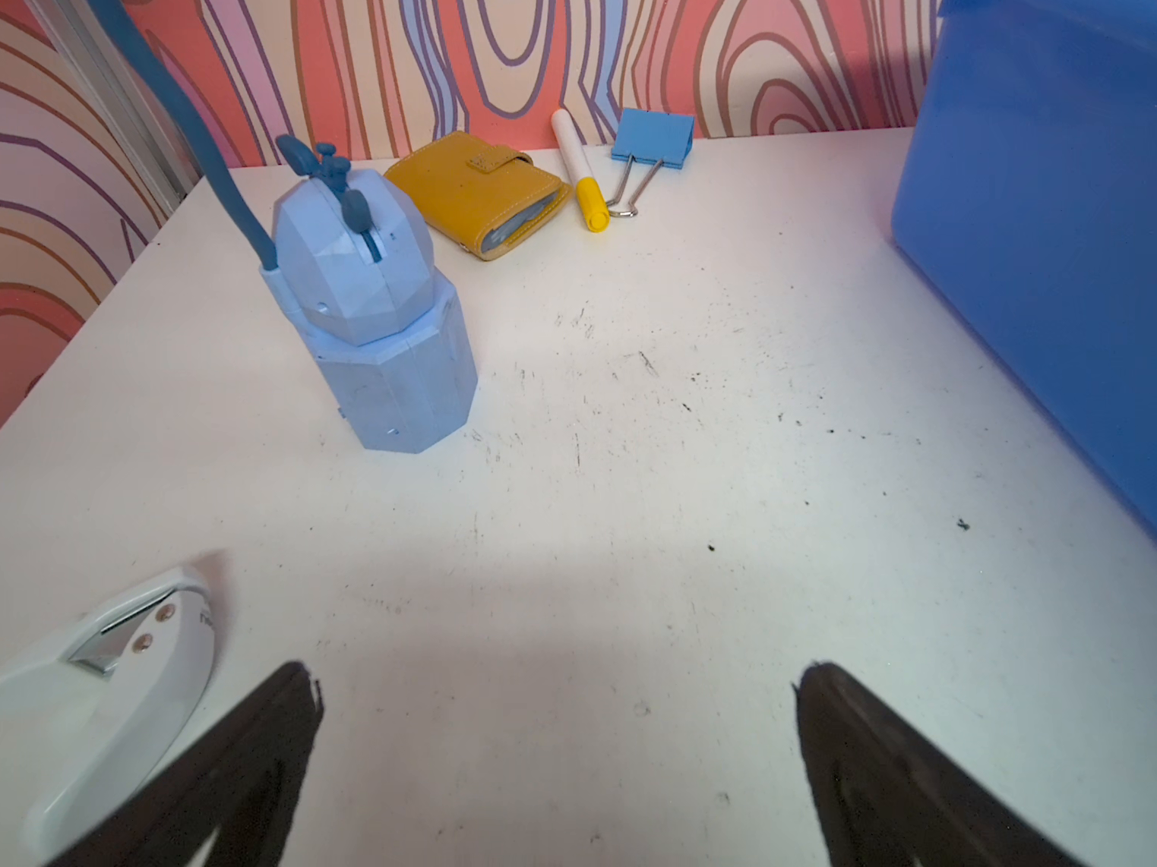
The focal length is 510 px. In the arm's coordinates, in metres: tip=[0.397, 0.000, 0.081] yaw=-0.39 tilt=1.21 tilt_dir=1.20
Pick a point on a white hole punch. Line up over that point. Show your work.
White hole punch: at (113, 682)
Where the gripper would land: (568, 766)
Gap right in the image ≈ -0.130 m
Gap up in the image ≈ 0.017 m
Image right, in the arm's axes = (cos(yaw), sin(yaw)) = (cos(-0.39), sin(-0.39)) = (0.925, -0.380)
Image up, in the arm's axes = (-sin(yaw), cos(yaw)) = (0.380, 0.925)
Move = gap right · image right + gap up · image up = -0.130 · (0.925, -0.380) + 0.017 · (0.380, 0.925) = (-0.114, 0.065) m
Target = tip + move = (0.397, 0.000) + (-0.114, 0.065) = (0.283, 0.065) m
Distance to move = √((-0.114)² + 0.065²) = 0.131 m
Lined up already (within 0.02 m)? 0.131 ≥ 0.02, so no
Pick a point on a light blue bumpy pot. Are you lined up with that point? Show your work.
Light blue bumpy pot: at (375, 326)
Where the gripper would land: (568, 766)
Gap right in the image ≈ -0.060 m
Gap up in the image ≈ 0.107 m
Image right, in the arm's axes = (cos(yaw), sin(yaw)) = (cos(-0.39), sin(-0.39)) = (0.925, -0.380)
Image up, in the arm's axes = (-sin(yaw), cos(yaw)) = (0.380, 0.925)
Move = gap right · image right + gap up · image up = -0.060 · (0.925, -0.380) + 0.107 · (0.380, 0.925) = (-0.015, 0.122) m
Target = tip + move = (0.397, 0.000) + (-0.015, 0.122) = (0.382, 0.122) m
Distance to move = √((-0.015)² + 0.122²) = 0.123 m
Lined up (within 0.02 m)? 0.123 ≥ 0.02, so no
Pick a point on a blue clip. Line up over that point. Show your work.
Blue clip: at (651, 140)
Where the gripper would land: (568, 766)
Gap right in the image ≈ 0.065 m
Gap up in the image ≈ 0.334 m
Image right, in the arm's axes = (cos(yaw), sin(yaw)) = (cos(-0.39), sin(-0.39)) = (0.925, -0.380)
Image up, in the arm's axes = (-sin(yaw), cos(yaw)) = (0.380, 0.925)
Move = gap right · image right + gap up · image up = 0.065 · (0.925, -0.380) + 0.334 · (0.380, 0.925) = (0.187, 0.284) m
Target = tip + move = (0.397, 0.000) + (0.187, 0.284) = (0.584, 0.284) m
Distance to move = √(0.187² + 0.284²) = 0.340 m
Lined up already (within 0.02 m)? 0.340 ≥ 0.02, so no
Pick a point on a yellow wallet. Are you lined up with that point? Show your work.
Yellow wallet: at (478, 192)
Where the gripper would land: (568, 766)
Gap right in the image ≈ -0.047 m
Gap up in the image ≈ 0.268 m
Image right, in the arm's axes = (cos(yaw), sin(yaw)) = (cos(-0.39), sin(-0.39)) = (0.925, -0.380)
Image up, in the arm's axes = (-sin(yaw), cos(yaw)) = (0.380, 0.925)
Move = gap right · image right + gap up · image up = -0.047 · (0.925, -0.380) + 0.268 · (0.380, 0.925) = (0.058, 0.266) m
Target = tip + move = (0.397, 0.000) + (0.058, 0.266) = (0.455, 0.266) m
Distance to move = √(0.058² + 0.266²) = 0.272 m
Lined up (within 0.02 m)? 0.272 ≥ 0.02, so no
